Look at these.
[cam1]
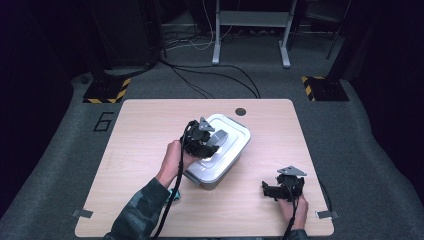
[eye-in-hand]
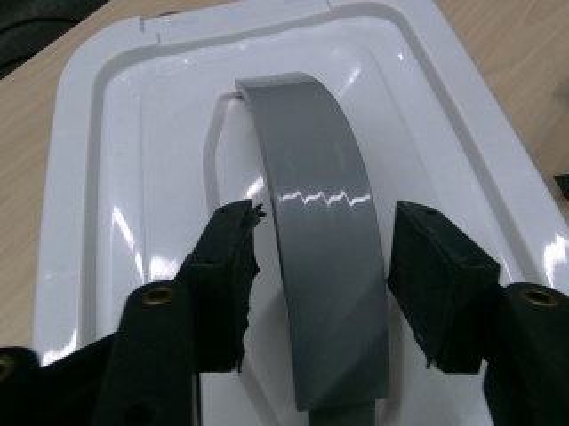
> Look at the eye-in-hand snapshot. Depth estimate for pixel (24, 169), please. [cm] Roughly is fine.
32 centimetres
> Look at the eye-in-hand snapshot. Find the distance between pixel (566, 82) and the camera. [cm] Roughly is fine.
31 centimetres
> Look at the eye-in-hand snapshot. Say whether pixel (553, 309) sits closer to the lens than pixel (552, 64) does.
yes
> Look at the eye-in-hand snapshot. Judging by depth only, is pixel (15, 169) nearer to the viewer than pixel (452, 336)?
no
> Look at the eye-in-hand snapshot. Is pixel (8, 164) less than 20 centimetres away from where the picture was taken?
no
